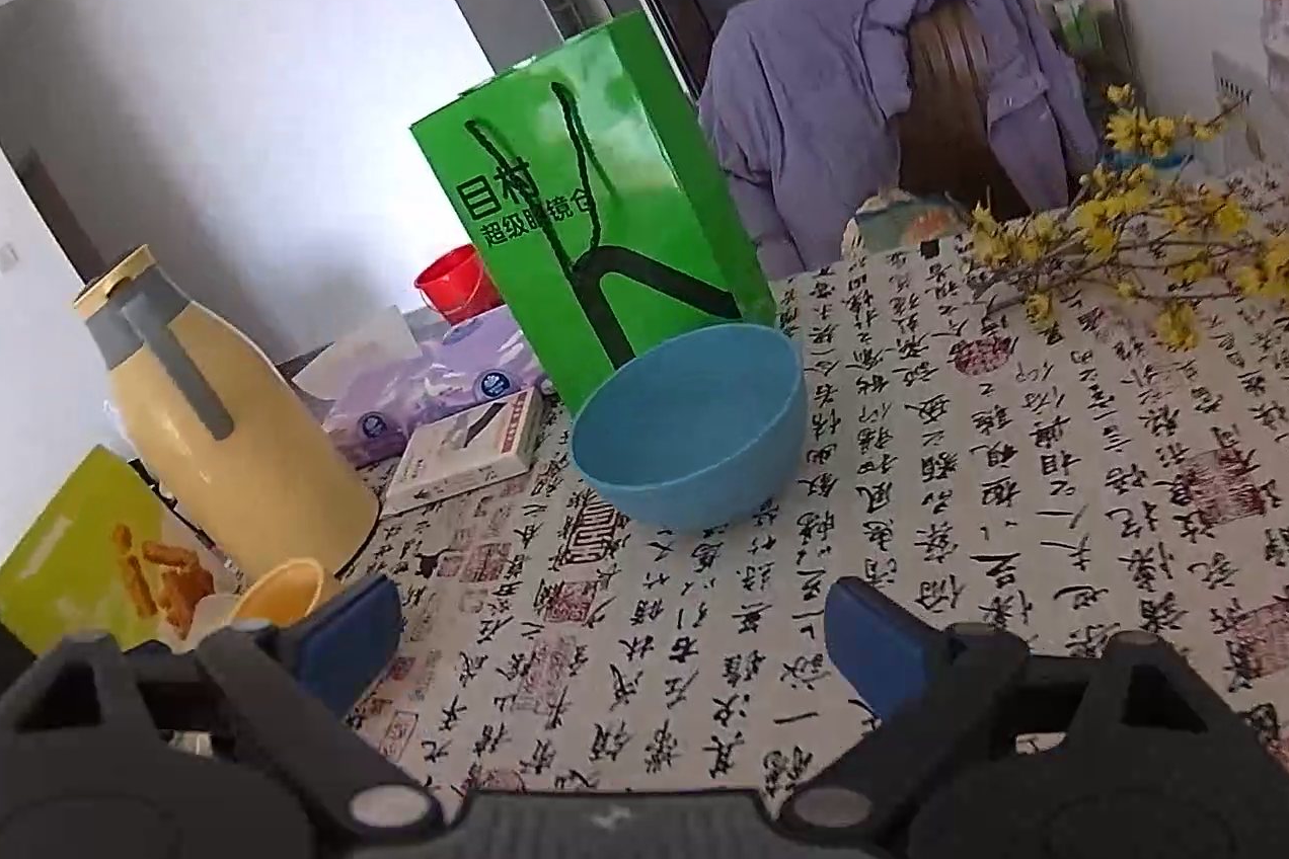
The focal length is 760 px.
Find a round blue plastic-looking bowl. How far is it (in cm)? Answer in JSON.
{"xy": [694, 434], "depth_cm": 48.6}
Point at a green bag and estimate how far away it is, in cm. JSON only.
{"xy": [576, 168], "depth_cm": 47.9}
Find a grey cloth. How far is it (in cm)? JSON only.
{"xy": [807, 85], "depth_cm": 98.7}
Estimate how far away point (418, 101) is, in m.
2.62
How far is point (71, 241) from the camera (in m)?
3.34
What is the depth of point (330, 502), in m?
0.58
